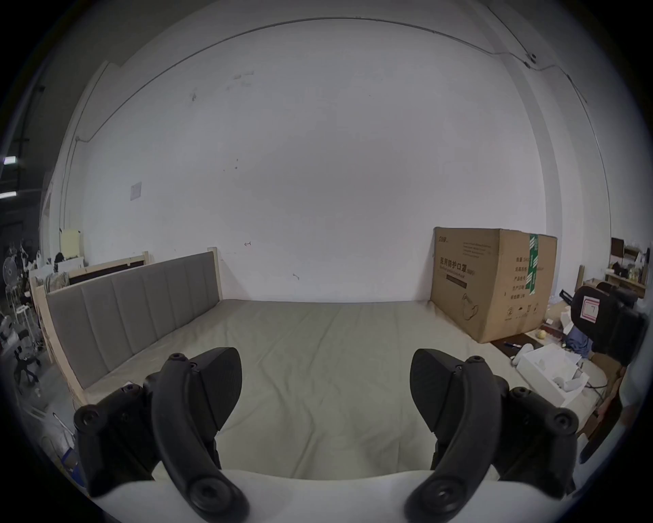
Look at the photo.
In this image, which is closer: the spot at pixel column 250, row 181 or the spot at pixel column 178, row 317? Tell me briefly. That's the spot at pixel column 178, row 317.
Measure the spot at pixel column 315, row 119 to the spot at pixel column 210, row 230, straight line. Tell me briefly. Just about 1087 millimetres.
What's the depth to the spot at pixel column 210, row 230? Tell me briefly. Looks like 1249 millimetres.
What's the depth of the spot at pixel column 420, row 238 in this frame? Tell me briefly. The depth is 1172 millimetres.
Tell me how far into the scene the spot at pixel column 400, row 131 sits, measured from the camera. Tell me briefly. Maybe 1058 millimetres.
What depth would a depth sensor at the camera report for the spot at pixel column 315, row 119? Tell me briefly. It's 1084 millimetres away.
